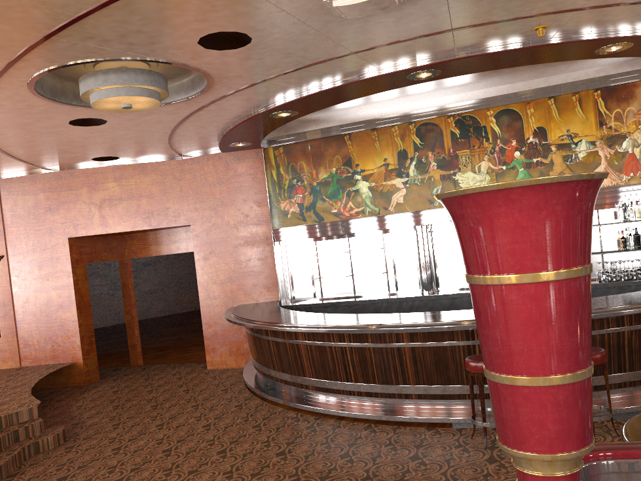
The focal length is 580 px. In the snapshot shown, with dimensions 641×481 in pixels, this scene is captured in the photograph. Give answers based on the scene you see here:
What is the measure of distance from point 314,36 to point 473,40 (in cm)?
156

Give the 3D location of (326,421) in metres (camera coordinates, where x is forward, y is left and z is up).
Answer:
(6.21, -0.06, -1.95)

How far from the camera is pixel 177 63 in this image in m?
5.04

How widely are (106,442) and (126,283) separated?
15.7 feet

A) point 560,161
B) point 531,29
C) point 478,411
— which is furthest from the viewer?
point 560,161

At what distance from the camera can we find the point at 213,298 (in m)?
9.67

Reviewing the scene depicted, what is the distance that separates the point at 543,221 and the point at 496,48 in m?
4.87

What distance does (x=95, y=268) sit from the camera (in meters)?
18.7

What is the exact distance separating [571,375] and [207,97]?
561cm

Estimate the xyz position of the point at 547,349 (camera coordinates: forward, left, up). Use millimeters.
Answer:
(1241, -488, -234)

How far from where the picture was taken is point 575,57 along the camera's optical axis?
604cm

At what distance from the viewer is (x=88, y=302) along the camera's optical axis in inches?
387

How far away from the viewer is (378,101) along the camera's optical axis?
822 cm

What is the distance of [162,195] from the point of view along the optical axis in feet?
31.9

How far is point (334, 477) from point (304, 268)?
510cm

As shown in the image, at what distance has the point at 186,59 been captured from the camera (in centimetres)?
499

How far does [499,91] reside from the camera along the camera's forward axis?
26.7 ft

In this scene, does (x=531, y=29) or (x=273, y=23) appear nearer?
(x=273, y=23)

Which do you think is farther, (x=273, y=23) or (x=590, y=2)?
(x=590, y=2)

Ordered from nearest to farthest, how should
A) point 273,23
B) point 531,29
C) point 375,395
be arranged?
point 273,23
point 531,29
point 375,395

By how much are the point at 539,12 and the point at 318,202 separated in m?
4.98

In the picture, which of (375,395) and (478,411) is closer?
(478,411)

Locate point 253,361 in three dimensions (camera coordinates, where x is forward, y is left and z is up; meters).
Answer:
(8.18, 0.94, -1.71)
